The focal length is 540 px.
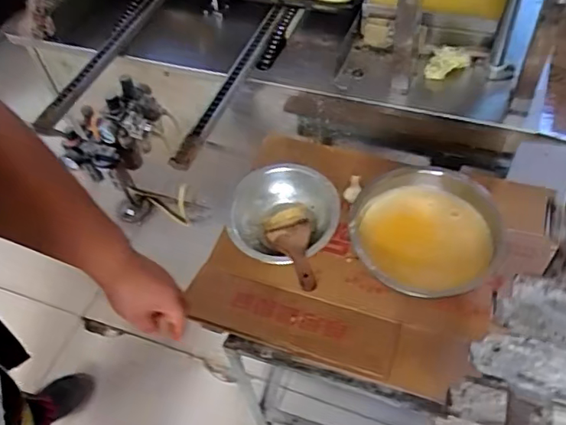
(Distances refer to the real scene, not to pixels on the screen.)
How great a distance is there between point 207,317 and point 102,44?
0.649 m

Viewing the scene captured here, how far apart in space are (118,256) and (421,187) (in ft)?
1.709

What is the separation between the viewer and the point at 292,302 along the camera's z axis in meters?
0.866

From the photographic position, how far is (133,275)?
1.999 feet

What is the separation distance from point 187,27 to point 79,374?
89.3 cm

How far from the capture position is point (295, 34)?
44.70 inches

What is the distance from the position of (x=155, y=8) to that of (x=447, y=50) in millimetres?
628

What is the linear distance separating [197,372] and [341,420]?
38.0 cm

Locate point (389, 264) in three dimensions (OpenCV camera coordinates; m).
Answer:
(0.170, 0.083, 0.861)

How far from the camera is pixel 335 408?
1.301 meters

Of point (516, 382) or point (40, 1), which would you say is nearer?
point (516, 382)

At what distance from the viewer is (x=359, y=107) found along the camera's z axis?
0.987 metres

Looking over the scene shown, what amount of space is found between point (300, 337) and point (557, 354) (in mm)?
454

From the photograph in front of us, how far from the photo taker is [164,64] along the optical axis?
1.086 m

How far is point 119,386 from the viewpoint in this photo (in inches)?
54.04

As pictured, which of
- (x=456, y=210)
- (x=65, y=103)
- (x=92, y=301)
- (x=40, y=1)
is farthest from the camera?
(x=92, y=301)

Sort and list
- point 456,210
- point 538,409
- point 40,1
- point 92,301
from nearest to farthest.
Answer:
point 538,409 < point 456,210 < point 40,1 < point 92,301

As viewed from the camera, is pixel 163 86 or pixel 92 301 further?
pixel 92 301

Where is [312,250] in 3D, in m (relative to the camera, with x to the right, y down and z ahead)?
(0.047, 0.059, 0.856)

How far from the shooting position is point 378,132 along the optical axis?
1070 millimetres

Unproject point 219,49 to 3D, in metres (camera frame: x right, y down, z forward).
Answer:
(-0.132, -0.336, 1.121)

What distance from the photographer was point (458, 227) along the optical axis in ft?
2.857

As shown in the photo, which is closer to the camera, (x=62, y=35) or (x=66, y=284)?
(x=62, y=35)
